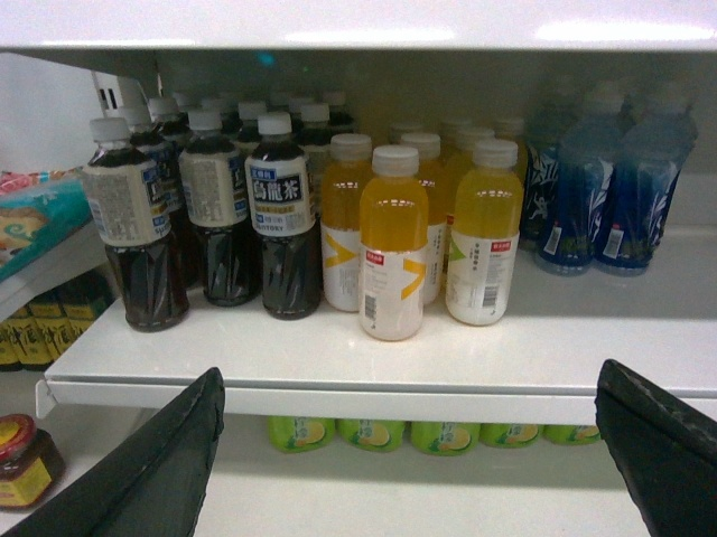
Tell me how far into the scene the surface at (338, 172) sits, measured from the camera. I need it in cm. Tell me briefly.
It's 43.8 centimeters away.
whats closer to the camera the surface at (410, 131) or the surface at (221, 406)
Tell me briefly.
That's the surface at (221, 406).
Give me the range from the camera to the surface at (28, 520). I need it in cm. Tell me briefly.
Roughly 6.1 centimeters from the viewpoint.
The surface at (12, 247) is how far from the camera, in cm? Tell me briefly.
That's 45.0 centimeters.
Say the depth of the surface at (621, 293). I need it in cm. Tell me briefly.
Roughly 54.1 centimeters.
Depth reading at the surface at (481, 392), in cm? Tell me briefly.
That's 40.5 centimeters.
